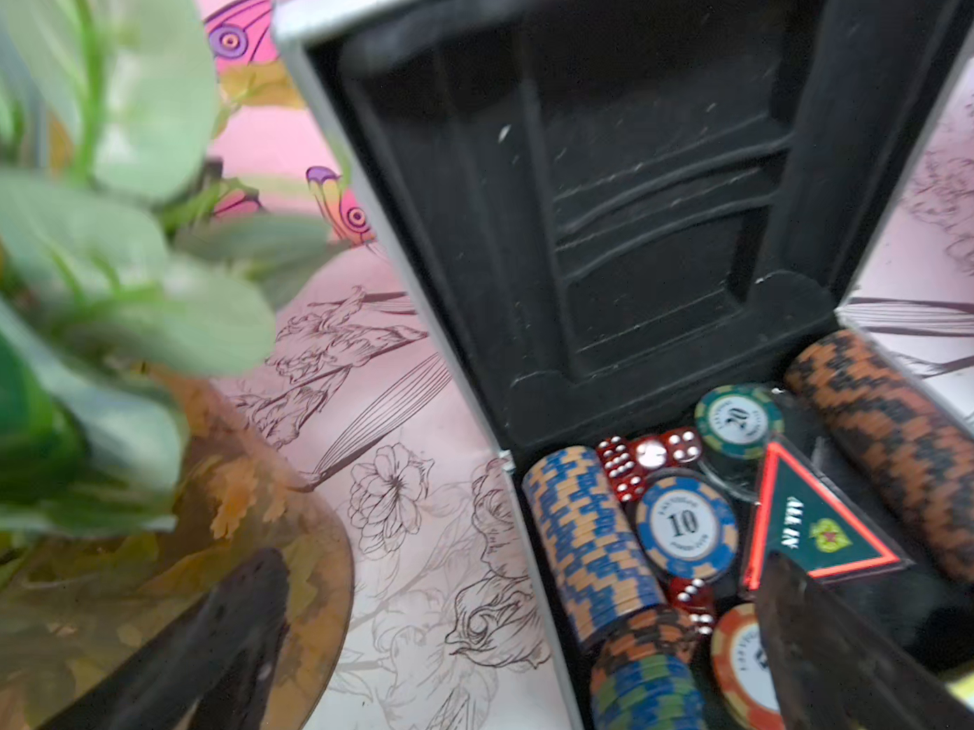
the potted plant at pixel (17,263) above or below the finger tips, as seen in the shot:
above
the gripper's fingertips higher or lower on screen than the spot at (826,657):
higher
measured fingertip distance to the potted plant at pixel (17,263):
9 centimetres
